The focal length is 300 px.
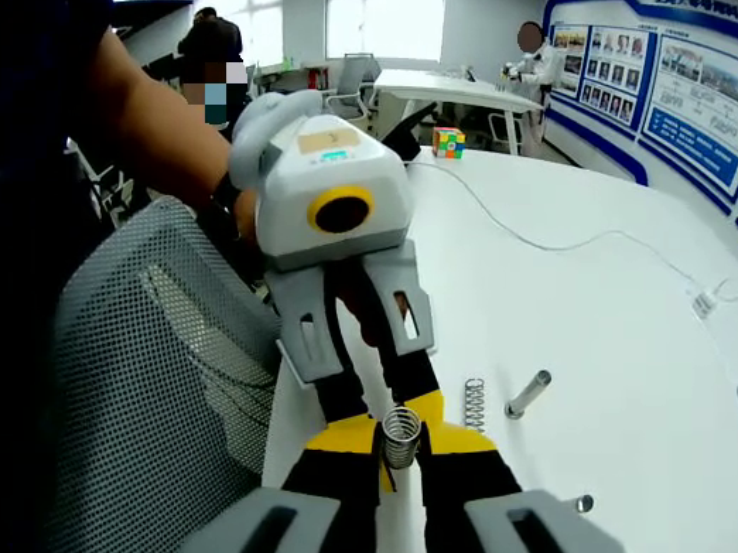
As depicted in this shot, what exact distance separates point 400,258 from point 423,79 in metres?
2.656

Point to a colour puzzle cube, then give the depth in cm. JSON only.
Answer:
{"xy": [450, 143], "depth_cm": 57.5}

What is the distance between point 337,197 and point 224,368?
0.176 meters

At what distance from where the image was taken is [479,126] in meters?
2.142

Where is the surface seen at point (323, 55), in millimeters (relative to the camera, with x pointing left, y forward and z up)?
(772, 3468, 3215)

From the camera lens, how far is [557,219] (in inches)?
16.31

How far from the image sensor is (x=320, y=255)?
0.148 m

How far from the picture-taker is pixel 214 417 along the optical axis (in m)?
0.184

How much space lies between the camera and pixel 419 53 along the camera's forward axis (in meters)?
3.315

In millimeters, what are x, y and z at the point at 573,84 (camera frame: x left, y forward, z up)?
(-2425, 2456, 2428)

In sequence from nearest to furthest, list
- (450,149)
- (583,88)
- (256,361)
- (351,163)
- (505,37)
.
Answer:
(351,163)
(256,361)
(450,149)
(583,88)
(505,37)

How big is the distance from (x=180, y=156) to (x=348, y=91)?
2.601m

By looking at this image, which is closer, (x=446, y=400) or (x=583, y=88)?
(x=446, y=400)

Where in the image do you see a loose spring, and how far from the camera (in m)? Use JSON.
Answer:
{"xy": [475, 403], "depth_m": 0.206}

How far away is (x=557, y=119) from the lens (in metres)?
2.969

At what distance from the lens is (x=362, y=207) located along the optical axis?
12.0 cm

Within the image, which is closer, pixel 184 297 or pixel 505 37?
pixel 184 297

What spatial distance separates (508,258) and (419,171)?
0.270 meters

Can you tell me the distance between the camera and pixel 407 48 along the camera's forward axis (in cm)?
329.1
